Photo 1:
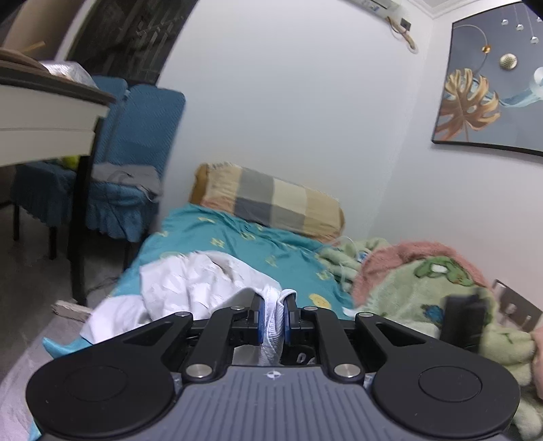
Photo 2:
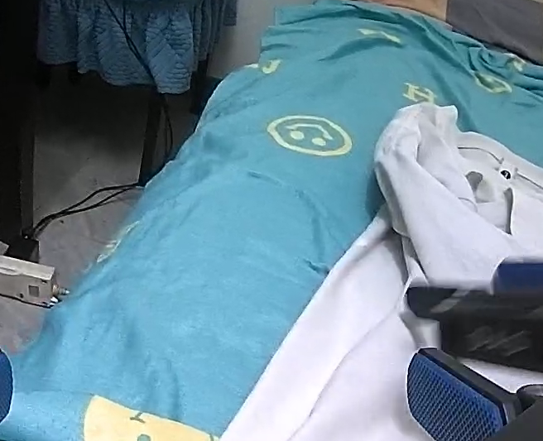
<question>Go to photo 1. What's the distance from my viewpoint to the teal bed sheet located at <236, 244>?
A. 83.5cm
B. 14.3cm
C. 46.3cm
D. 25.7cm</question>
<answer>A.</answer>
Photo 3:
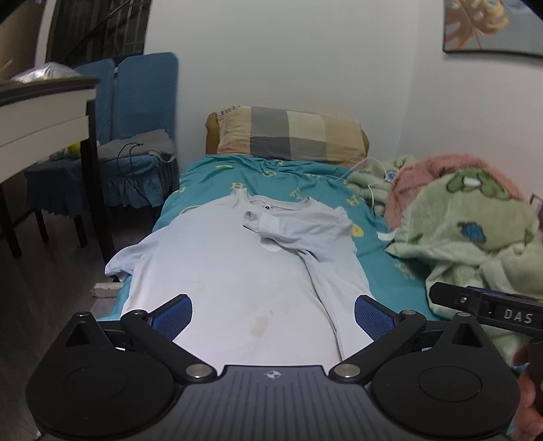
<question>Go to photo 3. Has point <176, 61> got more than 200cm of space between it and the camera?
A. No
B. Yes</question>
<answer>A.</answer>
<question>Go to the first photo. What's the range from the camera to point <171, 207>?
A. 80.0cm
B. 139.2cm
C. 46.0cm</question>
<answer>B.</answer>
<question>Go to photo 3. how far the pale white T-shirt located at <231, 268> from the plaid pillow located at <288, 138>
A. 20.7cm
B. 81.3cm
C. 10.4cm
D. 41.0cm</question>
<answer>B.</answer>
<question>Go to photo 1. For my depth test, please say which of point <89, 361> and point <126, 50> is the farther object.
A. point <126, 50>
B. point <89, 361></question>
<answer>A.</answer>
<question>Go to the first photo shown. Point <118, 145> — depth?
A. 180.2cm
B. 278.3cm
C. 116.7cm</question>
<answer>C.</answer>
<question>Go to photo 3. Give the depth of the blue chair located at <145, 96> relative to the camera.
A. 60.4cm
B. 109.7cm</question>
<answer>B.</answer>
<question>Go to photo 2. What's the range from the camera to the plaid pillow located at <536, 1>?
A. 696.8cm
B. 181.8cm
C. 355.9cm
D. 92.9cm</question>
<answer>D.</answer>
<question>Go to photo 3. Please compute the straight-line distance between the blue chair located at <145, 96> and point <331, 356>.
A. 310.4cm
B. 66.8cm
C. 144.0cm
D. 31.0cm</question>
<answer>C.</answer>
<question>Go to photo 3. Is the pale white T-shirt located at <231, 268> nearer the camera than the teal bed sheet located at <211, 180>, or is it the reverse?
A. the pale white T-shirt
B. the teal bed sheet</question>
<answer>A.</answer>
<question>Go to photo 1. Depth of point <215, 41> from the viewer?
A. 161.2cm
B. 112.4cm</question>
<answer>B.</answer>
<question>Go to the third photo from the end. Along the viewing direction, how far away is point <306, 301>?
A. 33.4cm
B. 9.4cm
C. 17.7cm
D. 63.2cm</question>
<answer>D.</answer>
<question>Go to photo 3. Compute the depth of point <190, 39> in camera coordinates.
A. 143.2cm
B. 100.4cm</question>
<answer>B.</answer>
